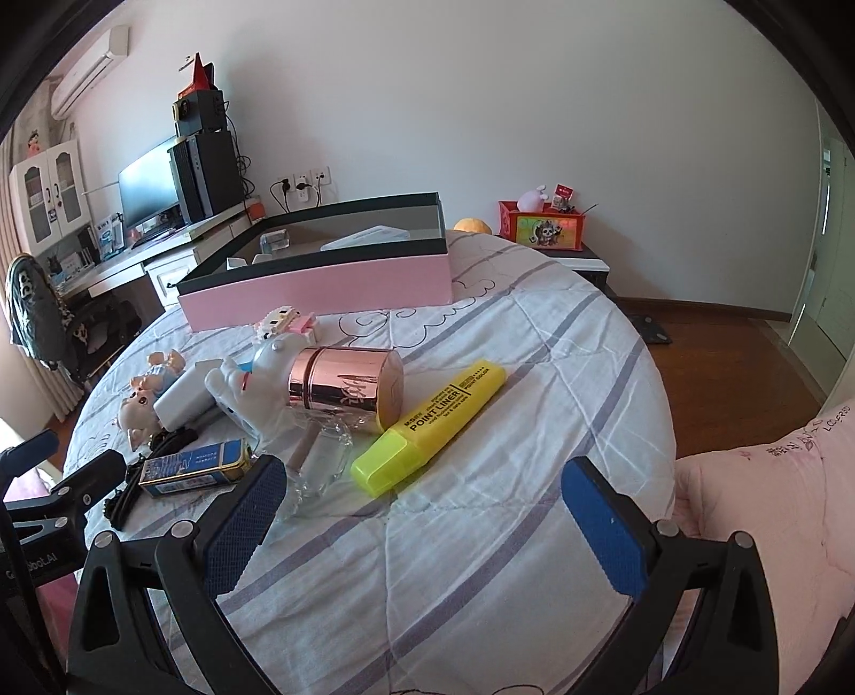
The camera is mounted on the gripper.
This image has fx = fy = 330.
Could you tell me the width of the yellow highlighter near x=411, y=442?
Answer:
2.4 cm
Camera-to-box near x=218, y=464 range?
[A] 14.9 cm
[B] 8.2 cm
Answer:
A
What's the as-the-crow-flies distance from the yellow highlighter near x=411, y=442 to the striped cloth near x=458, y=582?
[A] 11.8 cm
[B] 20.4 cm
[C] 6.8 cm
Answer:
C
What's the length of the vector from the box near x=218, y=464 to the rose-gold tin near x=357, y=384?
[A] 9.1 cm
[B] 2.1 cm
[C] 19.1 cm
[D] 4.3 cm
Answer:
A
